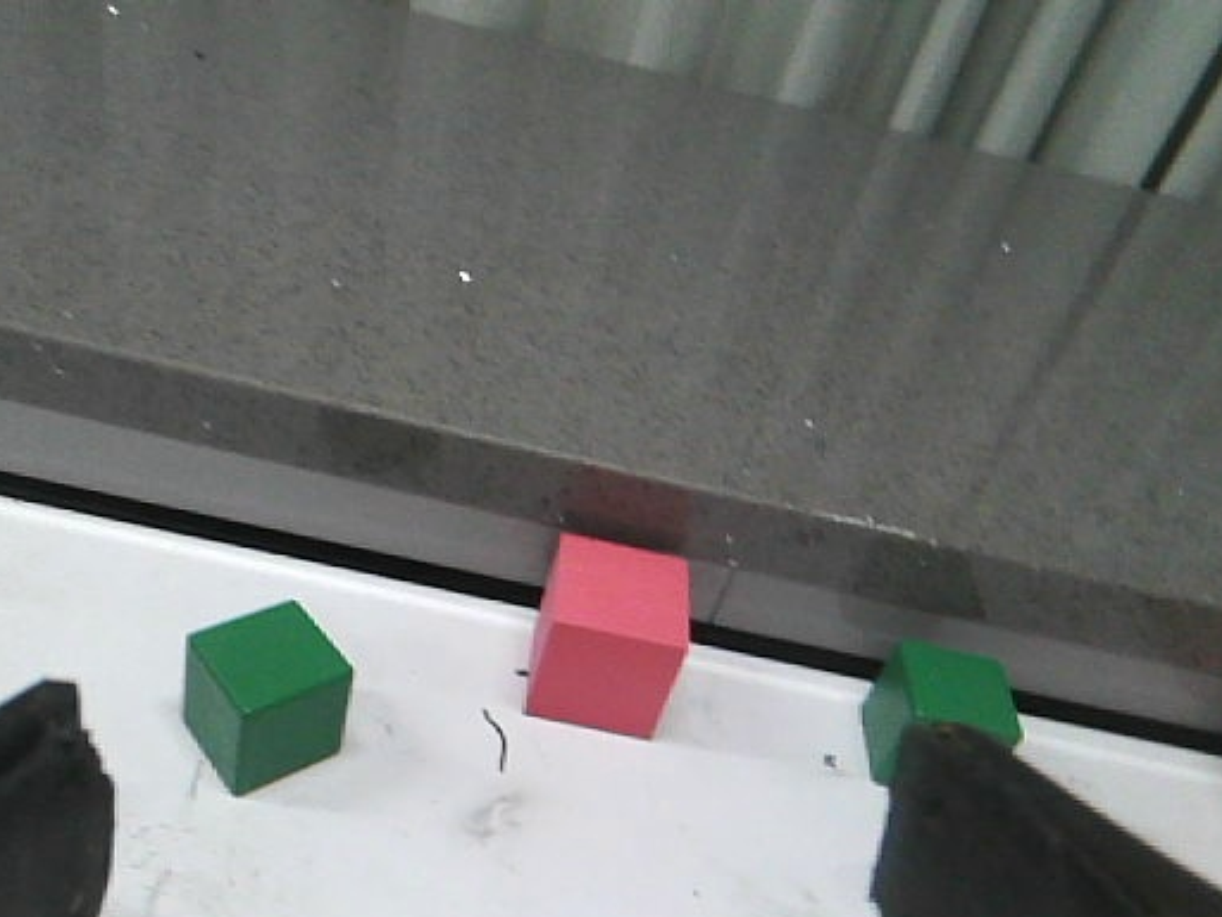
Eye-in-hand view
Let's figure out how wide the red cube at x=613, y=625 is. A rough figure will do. 6 cm
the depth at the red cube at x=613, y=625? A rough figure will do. 49 cm
